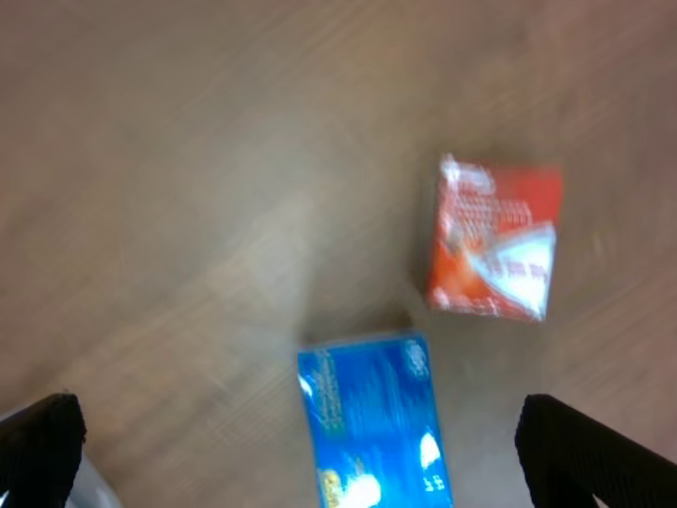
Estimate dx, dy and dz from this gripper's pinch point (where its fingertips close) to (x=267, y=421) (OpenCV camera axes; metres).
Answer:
(-0.040, 0.082, 0.220)

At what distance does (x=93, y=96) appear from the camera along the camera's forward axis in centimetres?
30.7

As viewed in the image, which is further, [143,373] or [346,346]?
[143,373]

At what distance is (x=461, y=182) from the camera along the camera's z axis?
27.8cm

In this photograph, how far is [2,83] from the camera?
30.7 cm

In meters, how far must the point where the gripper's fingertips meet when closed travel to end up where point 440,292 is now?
0.201

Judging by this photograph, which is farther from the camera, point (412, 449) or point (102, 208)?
point (102, 208)

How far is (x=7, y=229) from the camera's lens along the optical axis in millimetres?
310

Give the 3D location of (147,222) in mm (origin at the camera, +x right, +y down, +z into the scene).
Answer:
(-134, -22, 310)

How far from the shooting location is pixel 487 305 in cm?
28.2

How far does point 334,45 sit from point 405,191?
108 mm

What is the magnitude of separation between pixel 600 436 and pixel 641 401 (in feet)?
0.951

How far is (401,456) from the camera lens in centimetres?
28.6

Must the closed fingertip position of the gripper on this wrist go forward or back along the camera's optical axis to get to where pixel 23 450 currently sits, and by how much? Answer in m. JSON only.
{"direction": "back", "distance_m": 0.023}

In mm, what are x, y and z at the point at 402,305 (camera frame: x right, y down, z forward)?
(42, 34, 311)

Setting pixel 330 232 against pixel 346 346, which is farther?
pixel 330 232

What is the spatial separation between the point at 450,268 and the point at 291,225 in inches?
4.20

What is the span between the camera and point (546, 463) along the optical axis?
0.088m

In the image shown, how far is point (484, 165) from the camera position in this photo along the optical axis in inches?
12.11

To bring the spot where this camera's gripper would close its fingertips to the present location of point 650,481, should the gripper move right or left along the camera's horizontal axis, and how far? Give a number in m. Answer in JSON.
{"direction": "right", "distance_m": 0.051}

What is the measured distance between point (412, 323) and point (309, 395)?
0.084 meters

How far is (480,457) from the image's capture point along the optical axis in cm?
31.5

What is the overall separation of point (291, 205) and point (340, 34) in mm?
118

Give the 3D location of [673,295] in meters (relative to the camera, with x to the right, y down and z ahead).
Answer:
(0.212, 0.026, 0.311)

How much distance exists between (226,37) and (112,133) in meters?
0.104
